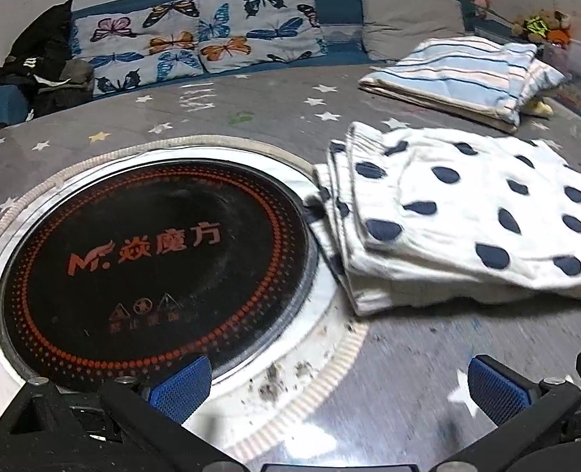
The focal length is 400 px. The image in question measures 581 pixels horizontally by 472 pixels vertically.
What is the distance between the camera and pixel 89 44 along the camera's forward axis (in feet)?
4.803

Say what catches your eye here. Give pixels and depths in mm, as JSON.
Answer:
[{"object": "black round cooktop", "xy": [155, 270], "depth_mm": 245}, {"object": "grey star-patterned table", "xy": [418, 367], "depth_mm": 183}, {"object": "folded striped garment", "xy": [467, 82], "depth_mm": 417}]

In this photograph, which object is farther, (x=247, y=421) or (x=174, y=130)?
(x=174, y=130)

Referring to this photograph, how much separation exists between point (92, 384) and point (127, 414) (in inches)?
5.04

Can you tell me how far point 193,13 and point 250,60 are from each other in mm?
353

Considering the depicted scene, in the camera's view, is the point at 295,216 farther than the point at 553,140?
No

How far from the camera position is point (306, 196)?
30.1 cm

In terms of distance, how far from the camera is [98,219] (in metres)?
0.288

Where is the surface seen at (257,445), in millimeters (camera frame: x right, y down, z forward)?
(-16, 90, 156)

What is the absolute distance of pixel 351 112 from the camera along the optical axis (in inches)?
16.48

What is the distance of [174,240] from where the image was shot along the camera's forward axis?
0.267 metres

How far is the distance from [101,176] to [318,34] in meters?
1.672

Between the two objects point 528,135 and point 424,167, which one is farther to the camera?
point 528,135

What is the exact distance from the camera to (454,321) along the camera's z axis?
203 mm

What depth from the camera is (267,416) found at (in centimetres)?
16.7

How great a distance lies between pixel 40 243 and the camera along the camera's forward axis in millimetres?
269

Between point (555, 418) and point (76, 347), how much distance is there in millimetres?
225

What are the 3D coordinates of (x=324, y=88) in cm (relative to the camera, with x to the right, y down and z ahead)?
(3.9, -18.6, 48.0)
